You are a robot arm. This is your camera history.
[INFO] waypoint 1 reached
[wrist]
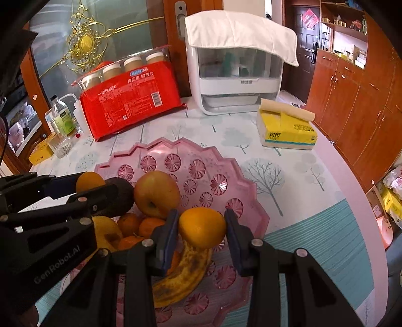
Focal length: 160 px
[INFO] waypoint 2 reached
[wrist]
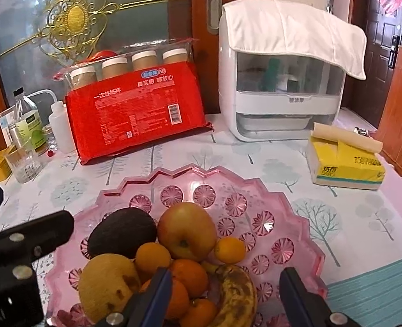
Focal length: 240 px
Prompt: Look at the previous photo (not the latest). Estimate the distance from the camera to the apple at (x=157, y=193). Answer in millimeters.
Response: 182 mm.

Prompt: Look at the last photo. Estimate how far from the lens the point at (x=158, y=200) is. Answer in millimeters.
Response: 304 mm.

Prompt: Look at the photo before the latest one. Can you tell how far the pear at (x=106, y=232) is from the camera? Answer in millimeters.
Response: 145 mm.

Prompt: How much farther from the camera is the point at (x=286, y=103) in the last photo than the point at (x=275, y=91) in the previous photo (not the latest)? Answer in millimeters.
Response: 73 mm.

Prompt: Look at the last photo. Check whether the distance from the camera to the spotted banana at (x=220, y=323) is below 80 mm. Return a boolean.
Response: False

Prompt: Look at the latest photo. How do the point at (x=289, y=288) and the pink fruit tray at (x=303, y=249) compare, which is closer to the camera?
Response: The point at (x=289, y=288).

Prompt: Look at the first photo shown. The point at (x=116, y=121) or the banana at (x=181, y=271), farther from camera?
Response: The point at (x=116, y=121).

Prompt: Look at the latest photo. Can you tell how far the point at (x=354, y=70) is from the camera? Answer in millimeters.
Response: 381 mm.

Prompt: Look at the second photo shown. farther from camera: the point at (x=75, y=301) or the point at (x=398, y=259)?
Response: The point at (x=398, y=259).

